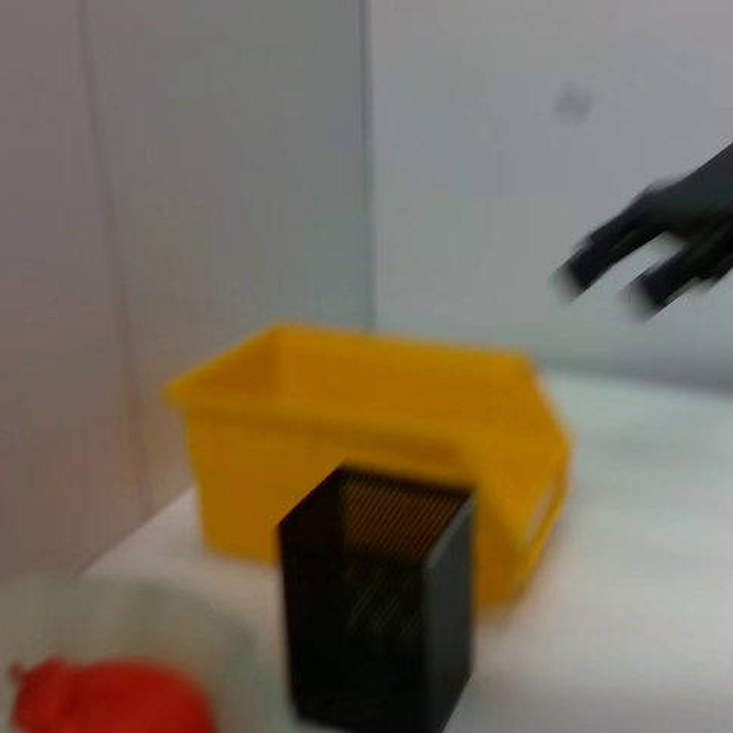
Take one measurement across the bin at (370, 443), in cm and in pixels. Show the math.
Actual size ~ 24.3 cm
Edge pixels: (174, 407), (563, 500)
Apparent size = sqrt((563 - 174)**2 + (500 - 407)**2) = 400 px
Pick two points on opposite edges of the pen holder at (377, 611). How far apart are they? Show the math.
Actual size ~ 9.0 cm
Edge pixels: (282, 597), (471, 599)
Apparent size = sqrt((471 - 282)**2 + (599 - 597)**2) = 189 px
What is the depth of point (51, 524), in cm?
53.9
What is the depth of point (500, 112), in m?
0.870
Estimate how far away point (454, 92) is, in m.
0.876
